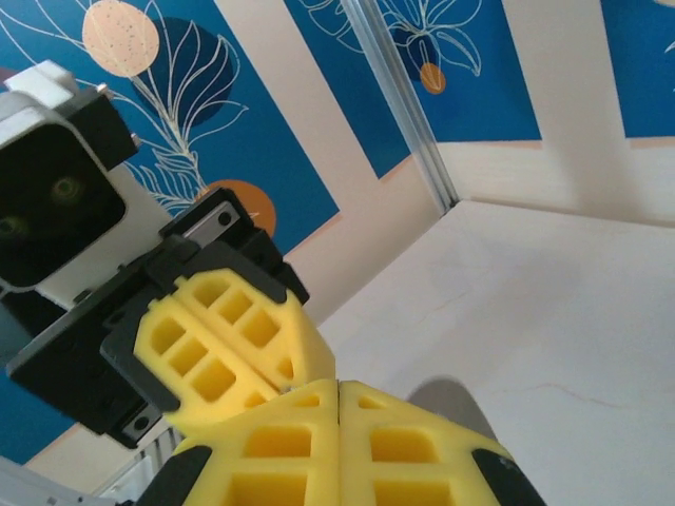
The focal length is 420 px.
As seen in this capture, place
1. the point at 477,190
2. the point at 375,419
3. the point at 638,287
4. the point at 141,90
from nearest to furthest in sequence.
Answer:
1. the point at 375,419
2. the point at 638,287
3. the point at 141,90
4. the point at 477,190

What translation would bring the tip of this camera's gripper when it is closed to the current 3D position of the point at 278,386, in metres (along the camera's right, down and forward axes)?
(-0.017, 0.003, 0.020)

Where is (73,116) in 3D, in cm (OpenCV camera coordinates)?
(-7.4, -3.9, 11.7)

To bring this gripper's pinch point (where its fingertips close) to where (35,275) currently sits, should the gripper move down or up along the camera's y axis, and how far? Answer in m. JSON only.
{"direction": "up", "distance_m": 0.027}

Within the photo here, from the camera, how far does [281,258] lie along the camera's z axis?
0.637ft

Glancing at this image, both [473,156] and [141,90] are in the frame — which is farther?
[473,156]

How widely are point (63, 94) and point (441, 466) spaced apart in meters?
0.137

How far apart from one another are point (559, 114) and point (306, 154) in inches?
16.56

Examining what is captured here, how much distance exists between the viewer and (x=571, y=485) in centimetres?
38.2

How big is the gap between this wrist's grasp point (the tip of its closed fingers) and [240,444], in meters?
0.033

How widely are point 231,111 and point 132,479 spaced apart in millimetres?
645

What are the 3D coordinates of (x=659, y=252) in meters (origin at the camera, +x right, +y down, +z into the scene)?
(0.423, -0.001, 0.535)

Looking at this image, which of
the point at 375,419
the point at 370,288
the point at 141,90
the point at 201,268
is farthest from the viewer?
the point at 370,288

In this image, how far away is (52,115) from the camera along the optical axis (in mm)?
109

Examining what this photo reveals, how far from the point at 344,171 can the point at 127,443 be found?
2.302 feet

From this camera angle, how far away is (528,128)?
65.9 centimetres

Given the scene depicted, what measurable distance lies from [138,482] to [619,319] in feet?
2.471

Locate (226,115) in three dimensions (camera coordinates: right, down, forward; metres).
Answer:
(-0.184, -0.232, 0.696)

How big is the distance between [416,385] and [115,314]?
1.599ft

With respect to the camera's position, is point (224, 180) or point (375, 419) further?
point (224, 180)

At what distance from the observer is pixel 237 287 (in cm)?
13.5

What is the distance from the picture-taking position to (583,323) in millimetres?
510

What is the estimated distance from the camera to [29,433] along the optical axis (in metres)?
0.654

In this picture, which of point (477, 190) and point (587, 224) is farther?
point (477, 190)

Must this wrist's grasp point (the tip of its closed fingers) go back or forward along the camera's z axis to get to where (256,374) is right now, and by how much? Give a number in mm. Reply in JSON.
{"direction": "forward", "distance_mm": 22}

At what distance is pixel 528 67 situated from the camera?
592 millimetres

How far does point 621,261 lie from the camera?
0.552m
